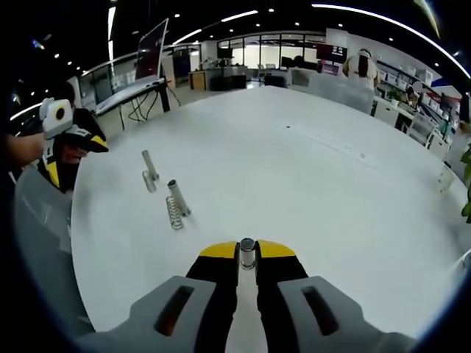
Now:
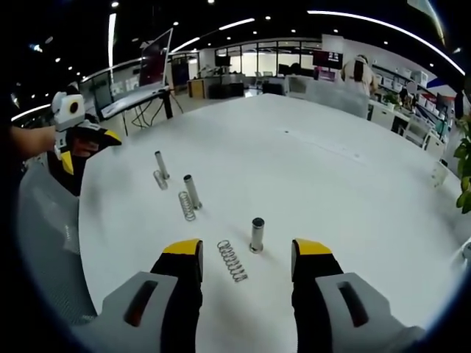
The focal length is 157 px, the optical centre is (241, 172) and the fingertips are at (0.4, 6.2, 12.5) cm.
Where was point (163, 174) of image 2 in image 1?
[151, 175]
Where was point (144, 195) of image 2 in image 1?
[132, 197]
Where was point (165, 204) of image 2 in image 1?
[153, 207]
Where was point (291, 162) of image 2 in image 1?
[292, 161]
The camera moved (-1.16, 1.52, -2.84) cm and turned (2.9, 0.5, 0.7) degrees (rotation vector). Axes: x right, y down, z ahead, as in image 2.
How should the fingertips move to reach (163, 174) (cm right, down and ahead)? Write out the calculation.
In image 1: (151, 175)
Lens distortion: too large to triangulate
Estimated depth ≈ 28.0 cm
Right of the camera ≈ -15.5 cm
Down from the camera ≈ 0.4 cm
From the fingertips = (right, down, depth) - fingertips = (-15.5, 0.4, 28.0) - (0.4, 6.2, 12.5) = (-15.9, -5.8, 15.5) cm
Is that point where the fingertips would close? no
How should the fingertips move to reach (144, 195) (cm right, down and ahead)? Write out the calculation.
In image 1: (132, 197)
Lens distortion: too large to triangulate
Estimated depth ≈ 24.7 cm
Right of the camera ≈ -18.0 cm
Down from the camera ≈ 4.3 cm
From the fingertips = (right, down, depth) - fingertips = (-18.0, 4.3, 24.7) - (0.4, 6.2, 12.5) = (-18.4, -1.9, 12.2) cm
Is that point where the fingertips would close? no
